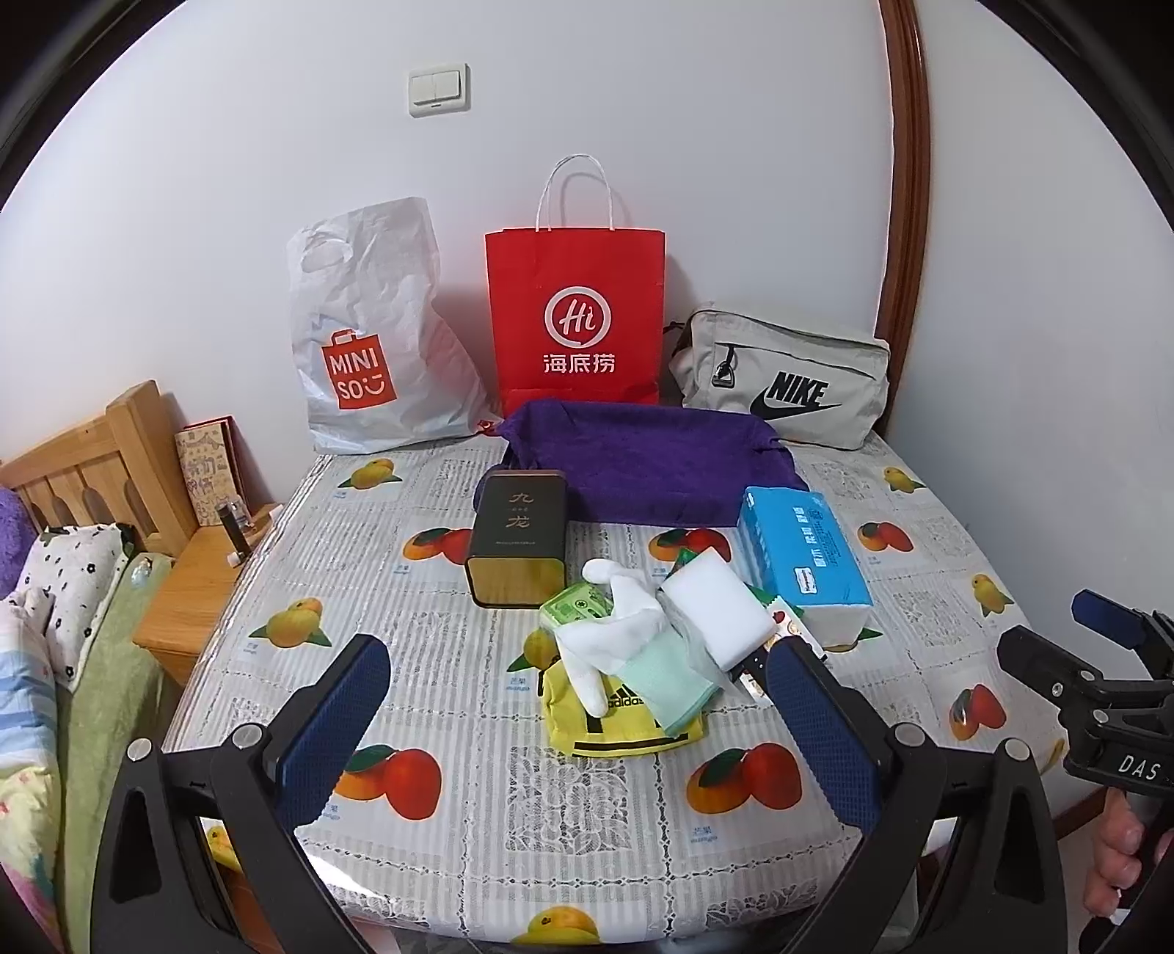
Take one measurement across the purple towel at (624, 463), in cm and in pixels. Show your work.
Physical size: about 34.2 cm
Edges: (506, 455), (796, 475)
Size in pixels = sqrt((796 - 506)^2 + (475 - 455)^2) = 291 px
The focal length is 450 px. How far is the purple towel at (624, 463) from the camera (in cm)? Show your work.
Depth = focal length * physical size / size in pixels = 450 * 34.2 / 291 = 52.9 cm
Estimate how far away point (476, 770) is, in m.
0.262
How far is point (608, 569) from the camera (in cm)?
33.8
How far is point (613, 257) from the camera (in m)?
0.499
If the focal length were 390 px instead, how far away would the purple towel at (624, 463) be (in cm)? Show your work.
Depth = focal length * physical size / size in pixels = 390 * 34.2 / 291 = 45.8 cm
